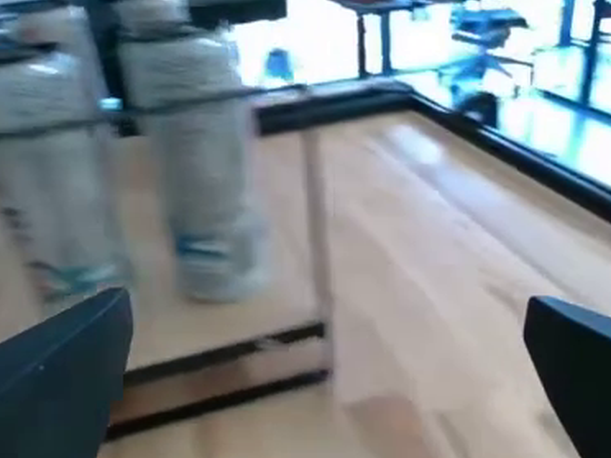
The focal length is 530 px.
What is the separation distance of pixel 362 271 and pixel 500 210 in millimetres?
156

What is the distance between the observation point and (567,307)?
10.0 centimetres

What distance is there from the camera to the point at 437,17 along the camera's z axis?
11.377 ft

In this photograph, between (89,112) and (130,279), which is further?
(130,279)

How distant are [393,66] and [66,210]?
11.624ft

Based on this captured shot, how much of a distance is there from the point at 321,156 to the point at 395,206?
15.9cm

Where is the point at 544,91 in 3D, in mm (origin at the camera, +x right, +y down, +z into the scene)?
(1507, -873, 3418)

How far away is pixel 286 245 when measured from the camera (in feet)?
1.549

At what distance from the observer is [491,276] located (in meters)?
0.407

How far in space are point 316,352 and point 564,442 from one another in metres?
0.147

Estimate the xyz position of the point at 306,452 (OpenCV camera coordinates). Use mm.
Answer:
(0, 118, 283)

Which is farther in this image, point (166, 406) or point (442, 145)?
point (442, 145)

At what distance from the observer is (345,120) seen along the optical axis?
0.757 meters

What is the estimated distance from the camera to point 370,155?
0.634 metres

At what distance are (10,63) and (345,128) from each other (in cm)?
52.3

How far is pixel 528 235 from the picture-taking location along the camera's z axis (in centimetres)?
45.1

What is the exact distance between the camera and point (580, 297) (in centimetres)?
37.5

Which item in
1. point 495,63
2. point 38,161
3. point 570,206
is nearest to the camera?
point 38,161

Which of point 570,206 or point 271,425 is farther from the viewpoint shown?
point 570,206

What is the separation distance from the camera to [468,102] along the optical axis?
681 millimetres

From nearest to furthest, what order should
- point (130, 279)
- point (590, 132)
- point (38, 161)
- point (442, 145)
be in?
1. point (38, 161)
2. point (130, 279)
3. point (442, 145)
4. point (590, 132)

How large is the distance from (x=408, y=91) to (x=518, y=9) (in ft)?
10.200

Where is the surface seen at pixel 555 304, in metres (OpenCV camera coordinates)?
(0.047, 0.014, 0.103)
